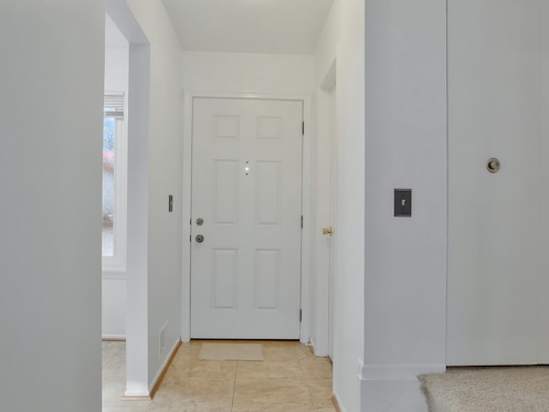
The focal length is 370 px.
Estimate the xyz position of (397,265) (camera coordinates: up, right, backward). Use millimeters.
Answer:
(-253, 511, -1571)

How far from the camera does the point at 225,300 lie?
302cm

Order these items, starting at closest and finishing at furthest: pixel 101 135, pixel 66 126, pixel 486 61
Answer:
pixel 66 126
pixel 101 135
pixel 486 61

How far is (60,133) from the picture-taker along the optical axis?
3.46ft

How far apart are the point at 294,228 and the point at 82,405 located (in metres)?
2.13

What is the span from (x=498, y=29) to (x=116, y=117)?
264 cm

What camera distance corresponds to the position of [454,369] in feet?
5.30

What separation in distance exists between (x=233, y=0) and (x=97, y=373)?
2.21m

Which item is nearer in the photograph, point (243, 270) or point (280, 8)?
point (280, 8)

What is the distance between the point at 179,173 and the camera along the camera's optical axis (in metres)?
2.92

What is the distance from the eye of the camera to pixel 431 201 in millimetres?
1608

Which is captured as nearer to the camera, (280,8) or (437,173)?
(437,173)

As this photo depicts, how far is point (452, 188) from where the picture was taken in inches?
64.4

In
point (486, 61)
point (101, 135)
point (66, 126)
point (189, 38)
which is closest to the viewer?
point (66, 126)

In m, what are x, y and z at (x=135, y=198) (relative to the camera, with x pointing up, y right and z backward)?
(0.04, -0.80, -2.05)

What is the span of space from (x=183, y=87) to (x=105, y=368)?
2215 millimetres

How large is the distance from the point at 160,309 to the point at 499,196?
1977mm

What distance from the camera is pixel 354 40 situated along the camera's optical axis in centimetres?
181

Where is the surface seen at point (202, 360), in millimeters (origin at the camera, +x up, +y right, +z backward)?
(-1124, -525, -2593)

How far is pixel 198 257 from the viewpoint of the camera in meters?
3.00

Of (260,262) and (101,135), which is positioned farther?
(260,262)

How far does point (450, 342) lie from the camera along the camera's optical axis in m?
1.61

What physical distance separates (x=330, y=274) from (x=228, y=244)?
881mm
